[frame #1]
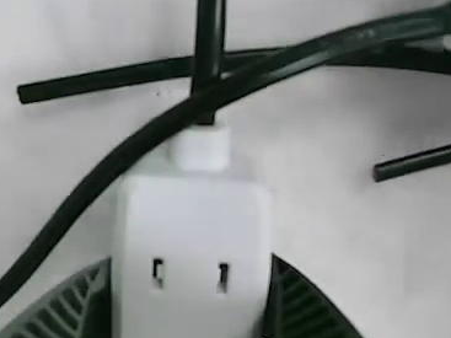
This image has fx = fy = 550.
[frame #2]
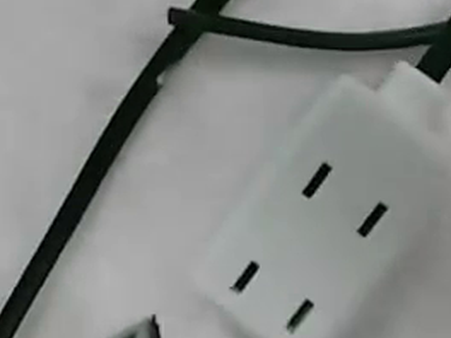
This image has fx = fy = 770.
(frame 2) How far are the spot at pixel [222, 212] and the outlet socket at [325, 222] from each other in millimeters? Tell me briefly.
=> roughly 22 millimetres
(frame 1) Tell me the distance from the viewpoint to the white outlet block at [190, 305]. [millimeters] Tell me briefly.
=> Maybe 110 millimetres.
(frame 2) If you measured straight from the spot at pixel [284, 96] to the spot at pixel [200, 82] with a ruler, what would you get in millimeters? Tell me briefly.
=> I get 18 millimetres.
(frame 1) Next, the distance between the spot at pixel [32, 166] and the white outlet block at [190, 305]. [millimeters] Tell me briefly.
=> Straight line: 60 millimetres.
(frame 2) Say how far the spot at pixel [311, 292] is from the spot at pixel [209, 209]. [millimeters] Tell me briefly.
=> Around 28 millimetres.
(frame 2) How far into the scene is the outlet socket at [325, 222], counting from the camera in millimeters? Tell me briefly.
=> The depth is 160 millimetres.
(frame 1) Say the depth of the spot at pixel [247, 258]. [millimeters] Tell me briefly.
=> I'd say 109 millimetres.
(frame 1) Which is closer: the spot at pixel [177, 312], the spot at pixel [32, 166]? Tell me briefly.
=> Pretty sure it's the spot at pixel [177, 312].
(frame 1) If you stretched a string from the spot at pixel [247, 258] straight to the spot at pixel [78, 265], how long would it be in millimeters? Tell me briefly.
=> ~62 millimetres
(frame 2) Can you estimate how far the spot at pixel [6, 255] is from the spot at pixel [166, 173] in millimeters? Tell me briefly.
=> Estimated: 43 millimetres.
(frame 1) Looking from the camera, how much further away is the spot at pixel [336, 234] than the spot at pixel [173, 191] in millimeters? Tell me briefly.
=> I'd say 44 millimetres.
